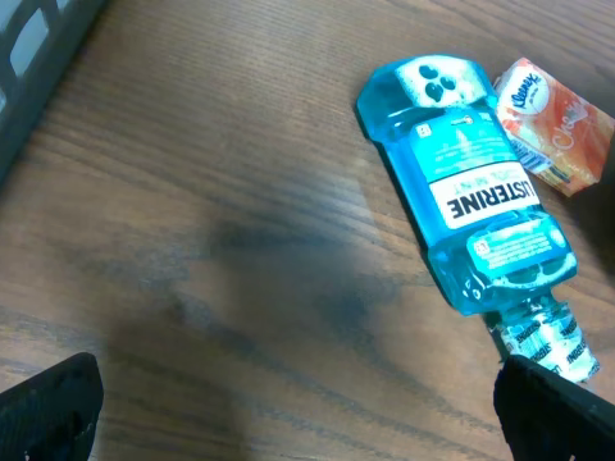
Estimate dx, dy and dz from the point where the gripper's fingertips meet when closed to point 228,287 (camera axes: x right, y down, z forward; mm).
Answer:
(-32, -8, 95)

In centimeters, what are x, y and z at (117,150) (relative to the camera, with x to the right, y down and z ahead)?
(-9.2, -3.9, 19.9)

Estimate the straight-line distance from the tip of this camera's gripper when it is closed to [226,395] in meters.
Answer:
0.09

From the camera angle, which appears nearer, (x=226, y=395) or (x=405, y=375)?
(x=226, y=395)

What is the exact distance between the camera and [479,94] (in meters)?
0.22

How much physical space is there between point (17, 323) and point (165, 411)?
70mm

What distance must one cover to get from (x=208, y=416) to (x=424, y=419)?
0.10m

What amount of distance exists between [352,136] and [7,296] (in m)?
0.18

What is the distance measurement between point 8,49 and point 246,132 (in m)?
0.11

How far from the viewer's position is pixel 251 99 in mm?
228

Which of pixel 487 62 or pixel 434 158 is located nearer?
pixel 434 158

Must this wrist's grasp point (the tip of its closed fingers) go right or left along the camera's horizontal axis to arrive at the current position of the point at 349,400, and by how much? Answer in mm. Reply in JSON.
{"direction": "right", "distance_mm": 22}

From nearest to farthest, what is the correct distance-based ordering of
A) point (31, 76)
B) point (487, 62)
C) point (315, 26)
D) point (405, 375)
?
point (31, 76), point (405, 375), point (315, 26), point (487, 62)

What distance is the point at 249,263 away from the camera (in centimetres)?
19.6

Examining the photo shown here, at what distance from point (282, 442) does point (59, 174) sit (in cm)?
15.6

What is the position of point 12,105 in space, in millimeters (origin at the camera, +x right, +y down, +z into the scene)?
(-114, -48, 156)

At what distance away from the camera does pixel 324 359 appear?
190 millimetres

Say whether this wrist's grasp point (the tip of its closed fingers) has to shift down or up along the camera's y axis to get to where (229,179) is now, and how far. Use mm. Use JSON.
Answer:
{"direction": "up", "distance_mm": 59}

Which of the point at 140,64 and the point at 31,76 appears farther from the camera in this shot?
the point at 140,64

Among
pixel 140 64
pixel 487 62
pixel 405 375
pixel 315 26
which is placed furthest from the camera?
pixel 487 62

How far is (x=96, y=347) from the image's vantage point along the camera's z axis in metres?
0.17

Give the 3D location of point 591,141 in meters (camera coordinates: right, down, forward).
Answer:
(0.165, -0.052, 0.245)

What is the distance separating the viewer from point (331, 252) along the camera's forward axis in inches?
8.19

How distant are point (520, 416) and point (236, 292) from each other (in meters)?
0.13

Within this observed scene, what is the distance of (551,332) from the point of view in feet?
0.63

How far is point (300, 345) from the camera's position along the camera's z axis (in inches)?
7.44

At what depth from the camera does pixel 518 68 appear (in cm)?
24.5
